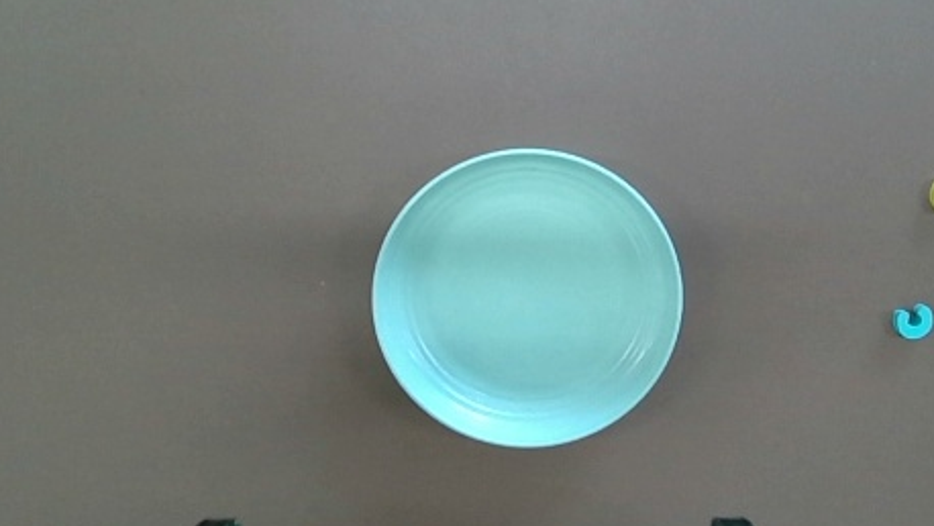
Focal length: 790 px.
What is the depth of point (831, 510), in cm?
56.2
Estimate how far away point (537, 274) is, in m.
0.52
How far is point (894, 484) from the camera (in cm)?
55.8
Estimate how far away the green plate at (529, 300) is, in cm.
50.5
